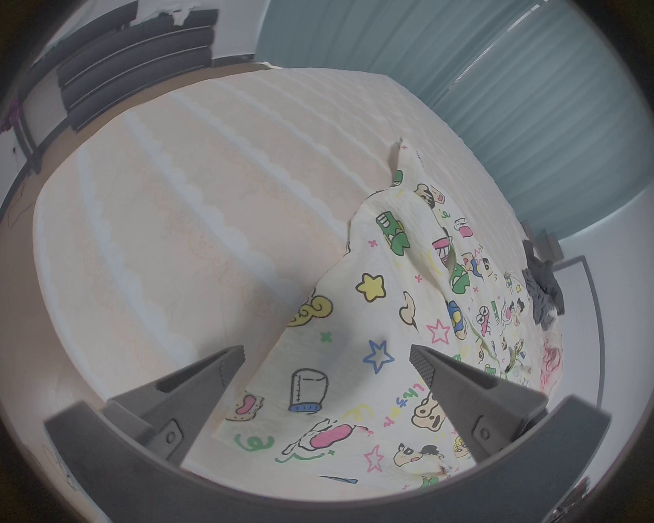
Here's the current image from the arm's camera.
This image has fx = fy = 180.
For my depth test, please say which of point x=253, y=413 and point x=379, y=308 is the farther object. Point x=379, y=308.
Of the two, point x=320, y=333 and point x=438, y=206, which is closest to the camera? Point x=320, y=333.
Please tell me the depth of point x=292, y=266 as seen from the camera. ~0.133 metres.
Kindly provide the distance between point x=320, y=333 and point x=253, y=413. ~0.072 metres.
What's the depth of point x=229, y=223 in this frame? ~0.124 metres.
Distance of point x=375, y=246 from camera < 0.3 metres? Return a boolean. True
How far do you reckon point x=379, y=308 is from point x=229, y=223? ~0.135 metres.
